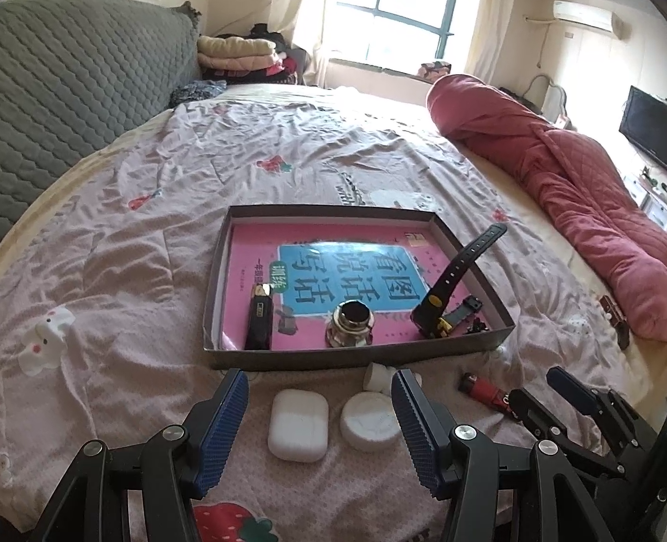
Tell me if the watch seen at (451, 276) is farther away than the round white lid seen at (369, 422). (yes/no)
yes
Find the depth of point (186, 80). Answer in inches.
about 46.9 inches
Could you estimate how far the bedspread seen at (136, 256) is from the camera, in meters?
about 0.295 meters
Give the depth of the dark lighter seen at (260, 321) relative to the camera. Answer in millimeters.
about 241 millimeters
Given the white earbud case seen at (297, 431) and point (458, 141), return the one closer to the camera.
the white earbud case seen at (297, 431)
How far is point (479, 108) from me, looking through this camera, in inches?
about 33.7 inches
